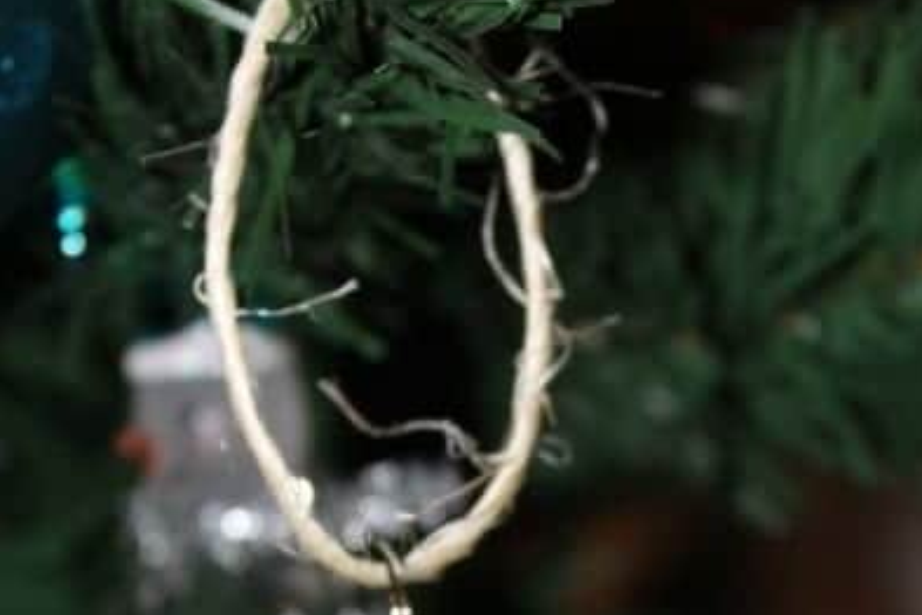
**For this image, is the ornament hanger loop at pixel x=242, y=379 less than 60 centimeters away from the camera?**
yes

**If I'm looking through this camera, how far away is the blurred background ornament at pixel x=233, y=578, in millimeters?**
The depth is 377 millimeters.

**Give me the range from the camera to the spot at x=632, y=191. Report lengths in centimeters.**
I'd estimate 36.3 centimeters.

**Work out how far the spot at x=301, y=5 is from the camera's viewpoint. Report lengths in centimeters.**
Roughly 25.8 centimeters.

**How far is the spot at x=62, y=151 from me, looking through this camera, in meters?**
The depth is 0.298 meters.

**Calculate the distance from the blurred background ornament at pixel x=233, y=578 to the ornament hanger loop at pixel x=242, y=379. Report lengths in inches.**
Around 4.2 inches, point to point.

